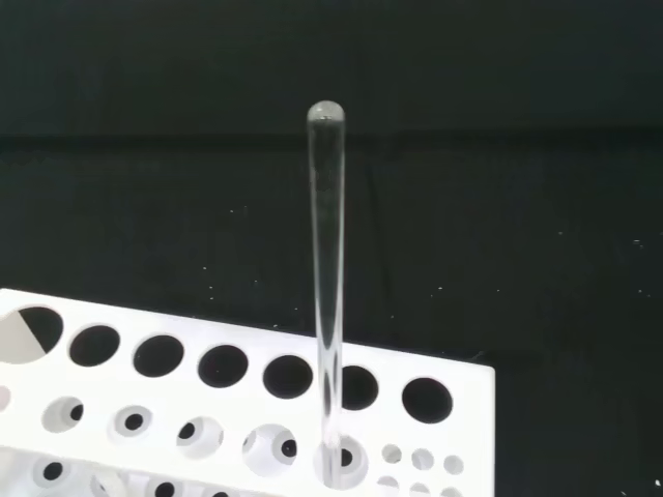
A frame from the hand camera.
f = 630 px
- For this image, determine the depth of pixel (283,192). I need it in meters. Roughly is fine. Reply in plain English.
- In camera coordinates, pixel (283,192) has a depth of 0.45 meters.
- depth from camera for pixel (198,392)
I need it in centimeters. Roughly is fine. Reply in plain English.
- Seen from the camera, pixel (198,392) lies at a depth of 26 centimeters.
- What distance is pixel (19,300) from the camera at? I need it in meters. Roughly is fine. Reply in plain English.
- Looking through the camera, pixel (19,300) is about 0.29 meters away.
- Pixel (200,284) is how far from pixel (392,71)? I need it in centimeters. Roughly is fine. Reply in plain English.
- Measured point to point, pixel (392,71) and pixel (200,284) are 27 centimeters apart.
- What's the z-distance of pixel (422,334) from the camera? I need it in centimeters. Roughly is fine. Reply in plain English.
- Pixel (422,334) is at a depth of 39 centimeters.
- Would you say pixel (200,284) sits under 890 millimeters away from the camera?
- Yes
